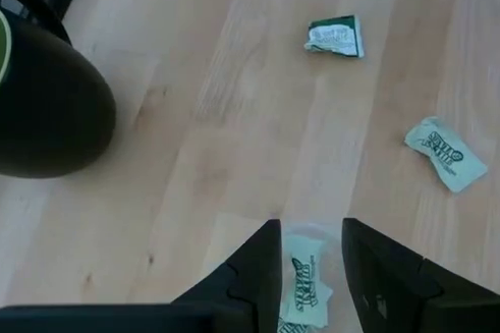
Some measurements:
Projected onto the approach axis, the distance from the fingertips to the dark green mug near (21, 87) comes to 89 mm.
You point straight at the dark green mug near (21, 87) after moving 153 mm to the left and 38 mm up.
